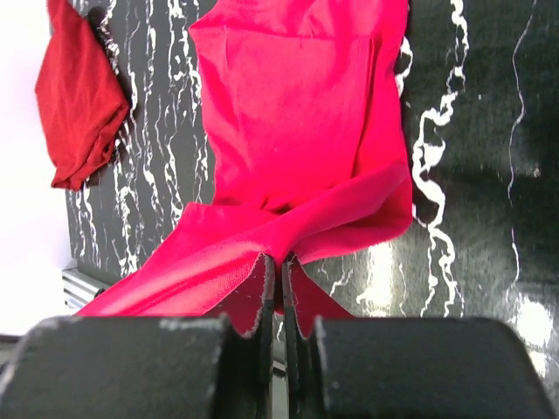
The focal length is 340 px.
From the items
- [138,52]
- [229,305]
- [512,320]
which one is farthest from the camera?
[138,52]

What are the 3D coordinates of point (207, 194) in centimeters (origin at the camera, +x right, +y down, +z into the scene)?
(-9.3, -2.3, 42.2)

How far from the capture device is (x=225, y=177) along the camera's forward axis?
37.3cm

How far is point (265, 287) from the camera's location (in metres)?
0.101

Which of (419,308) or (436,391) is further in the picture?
(419,308)

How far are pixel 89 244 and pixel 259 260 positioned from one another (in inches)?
25.18

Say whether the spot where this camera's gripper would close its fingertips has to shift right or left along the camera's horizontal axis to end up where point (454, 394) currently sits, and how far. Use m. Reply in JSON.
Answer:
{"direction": "right", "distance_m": 0.017}

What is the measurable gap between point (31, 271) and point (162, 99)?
527 millimetres

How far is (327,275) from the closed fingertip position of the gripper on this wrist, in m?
0.189

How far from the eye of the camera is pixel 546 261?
22.2 cm

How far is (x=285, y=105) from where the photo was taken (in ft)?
1.041

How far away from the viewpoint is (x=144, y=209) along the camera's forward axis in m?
0.515

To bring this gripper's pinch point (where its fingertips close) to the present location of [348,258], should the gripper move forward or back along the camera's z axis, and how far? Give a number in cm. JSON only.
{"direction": "forward", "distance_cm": 16.3}

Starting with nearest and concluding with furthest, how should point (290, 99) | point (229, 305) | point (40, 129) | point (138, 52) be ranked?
1. point (229, 305)
2. point (290, 99)
3. point (138, 52)
4. point (40, 129)

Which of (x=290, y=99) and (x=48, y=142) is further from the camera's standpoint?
(x=48, y=142)

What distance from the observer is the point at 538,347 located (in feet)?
0.106

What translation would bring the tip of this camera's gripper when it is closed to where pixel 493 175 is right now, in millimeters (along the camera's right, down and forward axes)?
(147, -46, 85)

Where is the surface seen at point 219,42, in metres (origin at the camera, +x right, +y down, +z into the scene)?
(-0.067, -0.181, 0.359)

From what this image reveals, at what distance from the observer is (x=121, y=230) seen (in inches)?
22.33

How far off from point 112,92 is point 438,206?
474 millimetres

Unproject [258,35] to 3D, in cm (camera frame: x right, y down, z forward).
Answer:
(-2.4, -17.1, 32.7)

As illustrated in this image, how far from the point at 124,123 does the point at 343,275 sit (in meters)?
0.414

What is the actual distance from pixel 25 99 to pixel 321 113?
677 mm

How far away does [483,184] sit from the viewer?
0.239 m

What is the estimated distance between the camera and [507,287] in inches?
9.35

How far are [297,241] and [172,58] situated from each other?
0.378 metres

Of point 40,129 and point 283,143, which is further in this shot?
point 40,129
